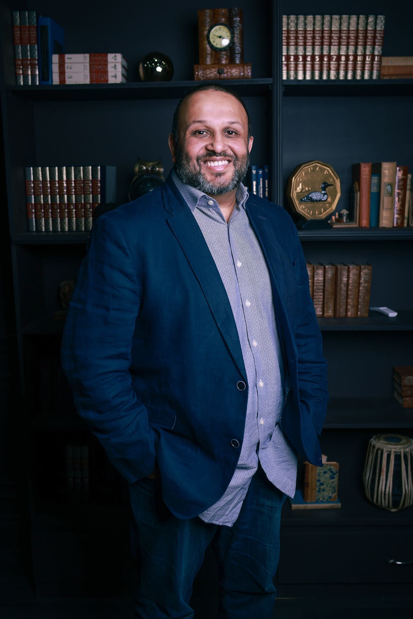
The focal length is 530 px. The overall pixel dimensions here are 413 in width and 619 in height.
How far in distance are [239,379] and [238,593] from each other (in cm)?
79

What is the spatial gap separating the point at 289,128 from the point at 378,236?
2.29ft

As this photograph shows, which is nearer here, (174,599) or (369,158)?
(174,599)

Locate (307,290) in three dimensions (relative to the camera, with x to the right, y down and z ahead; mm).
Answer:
(333, -65, 1755)

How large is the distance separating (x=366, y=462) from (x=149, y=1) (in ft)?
7.80

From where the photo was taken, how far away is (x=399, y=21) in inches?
94.7

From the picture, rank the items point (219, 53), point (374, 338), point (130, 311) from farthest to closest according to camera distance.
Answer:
point (374, 338) > point (219, 53) > point (130, 311)

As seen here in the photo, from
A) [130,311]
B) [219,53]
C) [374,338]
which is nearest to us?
[130,311]

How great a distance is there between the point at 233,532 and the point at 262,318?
68 cm

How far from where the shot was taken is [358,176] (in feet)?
7.90

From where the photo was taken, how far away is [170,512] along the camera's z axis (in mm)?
1509

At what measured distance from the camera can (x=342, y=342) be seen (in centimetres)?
268

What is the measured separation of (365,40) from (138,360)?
1.70 metres

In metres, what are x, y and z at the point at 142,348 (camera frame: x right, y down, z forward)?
(-0.18, 0.11, 1.47)

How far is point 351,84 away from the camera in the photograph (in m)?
2.19

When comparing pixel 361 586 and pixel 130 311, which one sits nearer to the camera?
pixel 130 311

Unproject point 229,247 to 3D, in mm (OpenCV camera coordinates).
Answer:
(67, -179, 1537)

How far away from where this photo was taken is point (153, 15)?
2.43 meters

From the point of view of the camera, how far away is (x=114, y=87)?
2.18 meters

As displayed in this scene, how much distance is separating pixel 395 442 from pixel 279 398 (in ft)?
3.88

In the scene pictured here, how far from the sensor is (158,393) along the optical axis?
1469 millimetres

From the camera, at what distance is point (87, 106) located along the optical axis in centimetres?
249

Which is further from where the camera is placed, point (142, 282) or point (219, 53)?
point (219, 53)
